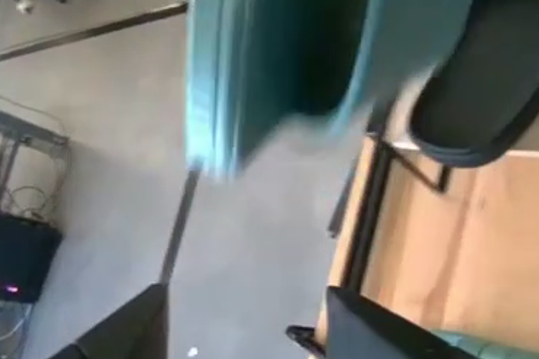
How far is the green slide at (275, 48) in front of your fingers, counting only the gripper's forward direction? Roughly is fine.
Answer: Approx. 0.09 m.
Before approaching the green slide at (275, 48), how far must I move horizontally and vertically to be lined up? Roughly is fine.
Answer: Right by 0.01 m, up by 0.06 m.
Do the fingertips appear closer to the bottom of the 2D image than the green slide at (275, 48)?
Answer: Yes.
